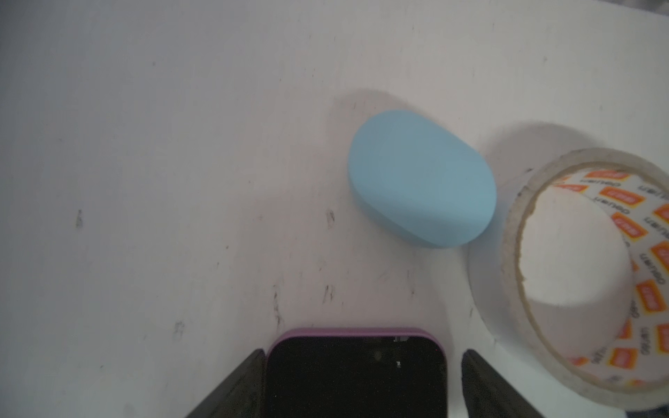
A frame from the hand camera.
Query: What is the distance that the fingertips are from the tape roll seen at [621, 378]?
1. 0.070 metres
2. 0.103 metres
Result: 2.
